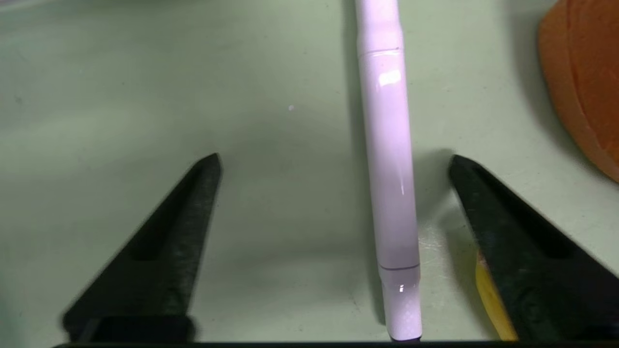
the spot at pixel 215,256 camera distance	132 mm.
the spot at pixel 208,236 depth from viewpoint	130 mm.
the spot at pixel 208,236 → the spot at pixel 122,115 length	59 mm.
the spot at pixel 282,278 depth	133 mm.
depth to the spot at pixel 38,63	120 mm.
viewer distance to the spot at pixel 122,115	122 mm.
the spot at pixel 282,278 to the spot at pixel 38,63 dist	129 mm.
